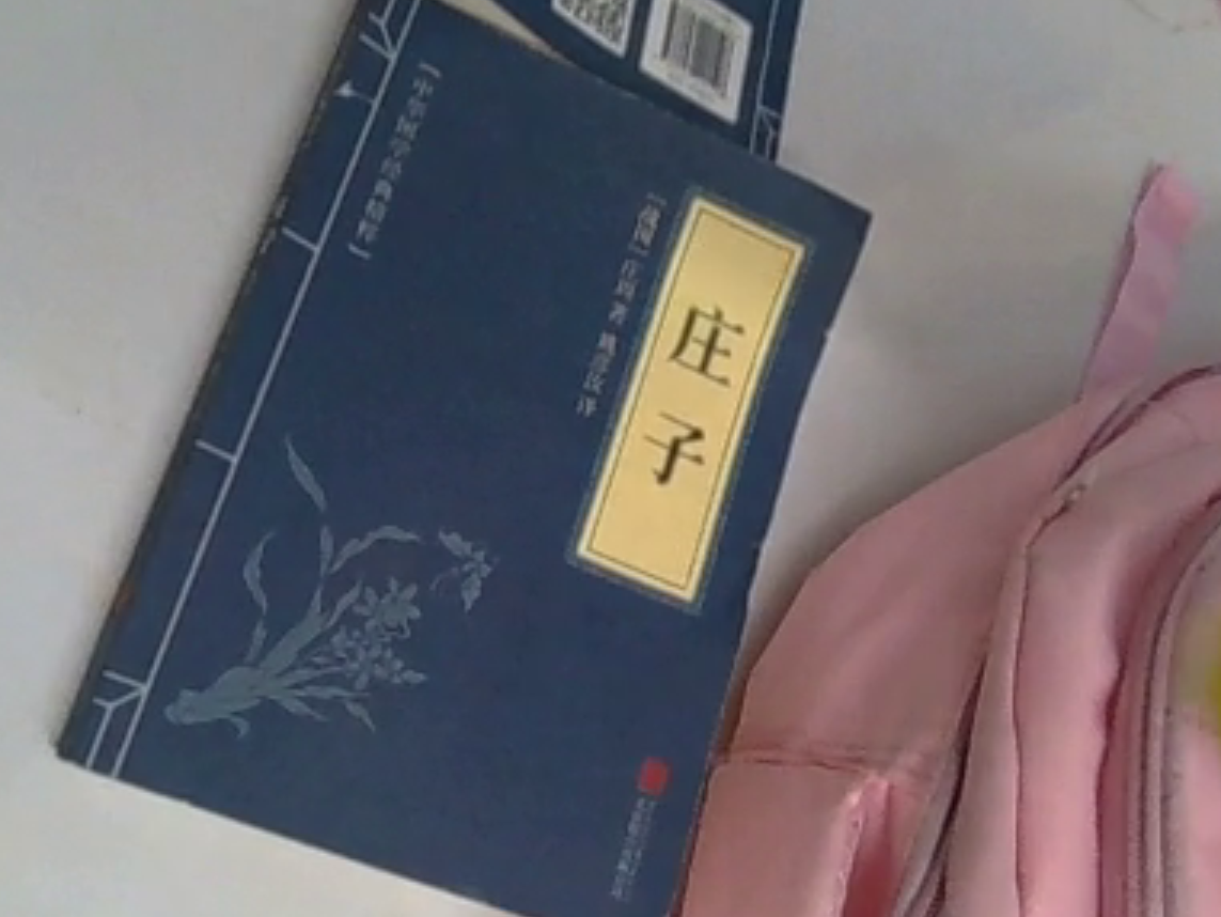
[request] If the hand sits mid-frame, which side of it, right or left, has more room to spare because of the dark blue booklet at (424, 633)?
[reply] right
[request] Which side edge of the image is the bag at (972, 767) close to, right or left?
[reply] right
